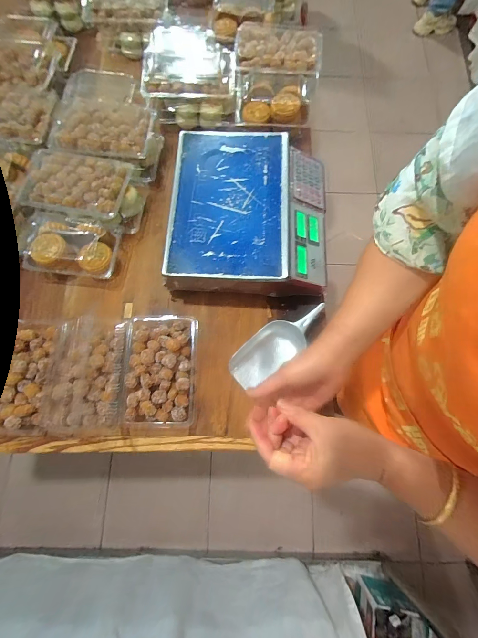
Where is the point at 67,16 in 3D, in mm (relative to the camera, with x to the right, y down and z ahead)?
(-445, -781, 722)

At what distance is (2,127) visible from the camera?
58.2 cm

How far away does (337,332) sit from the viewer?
32.4 cm

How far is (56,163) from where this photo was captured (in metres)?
0.556

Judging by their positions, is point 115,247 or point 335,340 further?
point 115,247

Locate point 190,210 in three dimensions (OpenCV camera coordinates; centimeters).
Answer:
(-9.4, -21.0, 53.9)

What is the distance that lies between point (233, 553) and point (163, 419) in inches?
34.44

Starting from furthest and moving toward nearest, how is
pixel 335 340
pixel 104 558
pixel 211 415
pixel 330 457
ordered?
pixel 104 558
pixel 211 415
pixel 335 340
pixel 330 457

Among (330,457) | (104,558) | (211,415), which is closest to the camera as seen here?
(330,457)

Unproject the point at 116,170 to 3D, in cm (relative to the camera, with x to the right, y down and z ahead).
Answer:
(-25.0, -30.3, 56.9)

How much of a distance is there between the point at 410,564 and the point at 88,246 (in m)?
1.519

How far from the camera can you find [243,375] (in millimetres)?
555

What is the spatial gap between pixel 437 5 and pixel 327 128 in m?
0.859

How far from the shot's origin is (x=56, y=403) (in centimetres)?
50.2

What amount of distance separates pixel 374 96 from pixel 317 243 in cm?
150.3

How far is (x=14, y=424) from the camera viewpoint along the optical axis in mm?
492

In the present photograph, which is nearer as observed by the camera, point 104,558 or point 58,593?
point 58,593

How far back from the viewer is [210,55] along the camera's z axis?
28.40 inches

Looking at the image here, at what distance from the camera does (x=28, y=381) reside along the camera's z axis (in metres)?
0.512

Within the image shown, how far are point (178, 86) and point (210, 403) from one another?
684 mm

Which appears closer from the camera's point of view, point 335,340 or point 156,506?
point 335,340

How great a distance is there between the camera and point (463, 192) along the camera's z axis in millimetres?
235

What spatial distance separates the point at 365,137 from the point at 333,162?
0.651 feet
